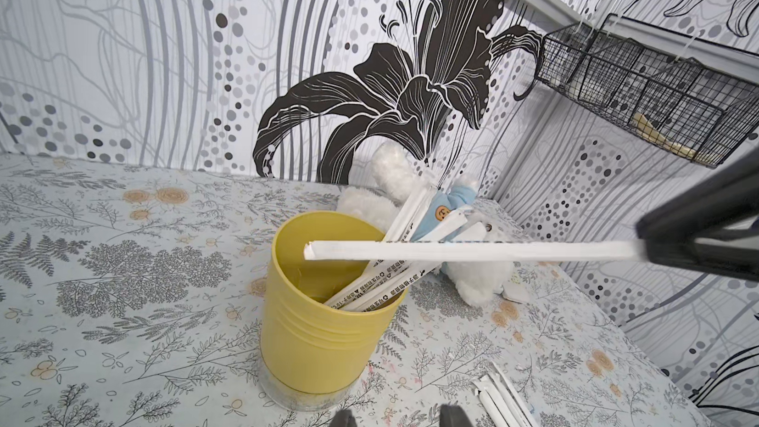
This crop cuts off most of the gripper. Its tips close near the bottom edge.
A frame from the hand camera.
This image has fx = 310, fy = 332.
**In the photo, does the mustard-yellow cup at <317, 341> appear to the left of the hand?
a. Yes
b. No**
a.

**What's the along-axis gap between the gripper tips and the mustard-yellow cup at <317, 341>?
a. 24 cm
b. 6 cm
c. 11 cm
d. 3 cm**
c.

